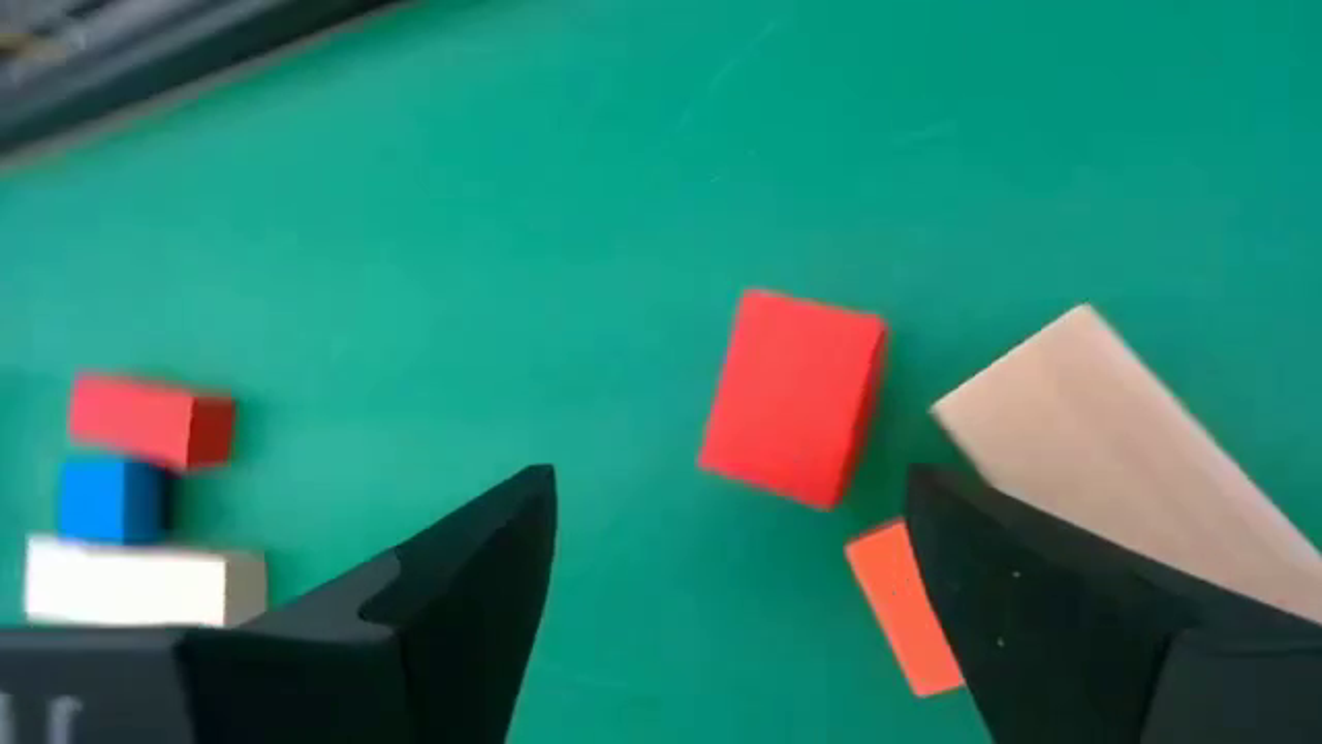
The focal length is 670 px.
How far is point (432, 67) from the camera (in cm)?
20.8
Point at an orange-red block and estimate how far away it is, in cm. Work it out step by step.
Position in the image: (878, 554)
Endpoints: (873, 532), (933, 693)
Size in pixels = sqrt((933 - 873)^2 + (693 - 532)^2) = 172 px
True size ≈ 3.1 cm
Distance = focal length * true size / size in pixels = 670 * 3.1 / 172 = 12.1 cm
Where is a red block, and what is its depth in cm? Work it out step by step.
Position in the image: (800, 375)
Endpoints: (770, 491), (819, 305)
Size in pixels = sqrt((819 - 770)^2 + (491 - 305)^2) = 192 px
True size ≈ 3.7 cm
Distance = focal length * true size / size in pixels = 670 * 3.7 / 192 = 12.9 cm
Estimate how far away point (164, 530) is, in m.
0.256
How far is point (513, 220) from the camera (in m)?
0.191
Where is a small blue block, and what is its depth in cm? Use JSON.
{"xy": [112, 486], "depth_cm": 23.5}
